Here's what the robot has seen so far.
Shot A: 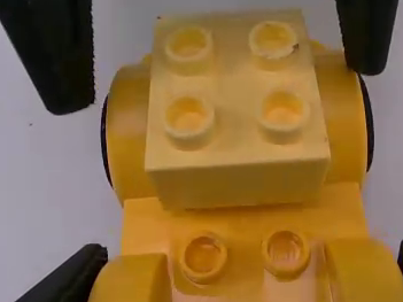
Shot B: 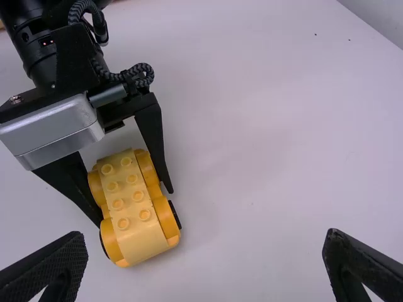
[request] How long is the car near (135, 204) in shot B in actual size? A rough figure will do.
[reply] That's around 90 millimeters.
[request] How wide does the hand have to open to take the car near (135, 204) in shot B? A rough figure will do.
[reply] About 49 millimeters, judging by the image.
